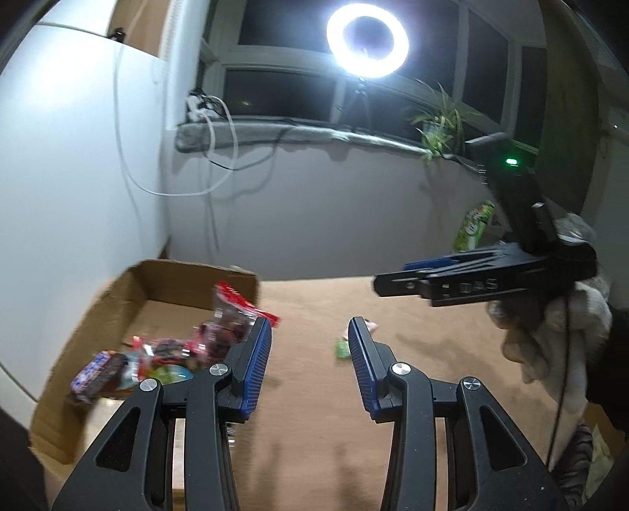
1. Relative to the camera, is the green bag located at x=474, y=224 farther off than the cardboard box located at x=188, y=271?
yes
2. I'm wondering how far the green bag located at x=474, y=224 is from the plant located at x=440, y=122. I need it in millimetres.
approx. 450 millimetres
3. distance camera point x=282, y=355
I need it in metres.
approx. 0.237 metres
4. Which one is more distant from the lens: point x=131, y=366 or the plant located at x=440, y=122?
the plant located at x=440, y=122
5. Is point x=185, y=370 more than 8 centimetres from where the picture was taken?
yes
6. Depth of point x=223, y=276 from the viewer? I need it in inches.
approx. 9.8 inches
